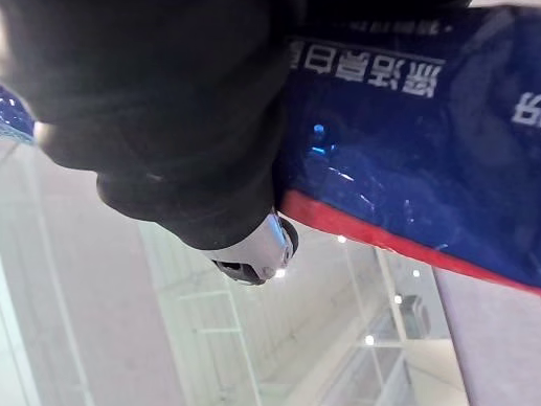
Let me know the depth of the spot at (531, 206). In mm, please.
65 mm

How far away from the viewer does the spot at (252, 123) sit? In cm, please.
6.7 cm

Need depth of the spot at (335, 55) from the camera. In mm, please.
75 mm

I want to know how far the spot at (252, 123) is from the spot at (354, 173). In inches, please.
1.1 in

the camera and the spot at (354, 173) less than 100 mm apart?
yes

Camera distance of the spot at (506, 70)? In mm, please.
62 mm

